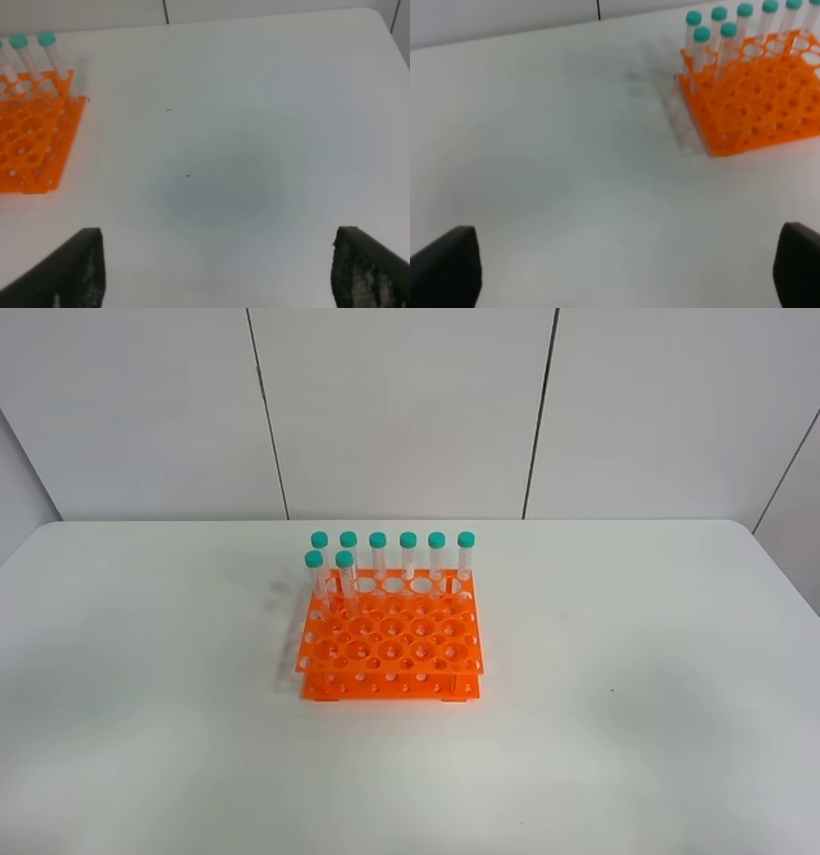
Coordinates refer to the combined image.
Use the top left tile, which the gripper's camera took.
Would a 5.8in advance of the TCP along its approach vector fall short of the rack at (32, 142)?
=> yes
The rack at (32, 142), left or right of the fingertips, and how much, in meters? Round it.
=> 0.19m left
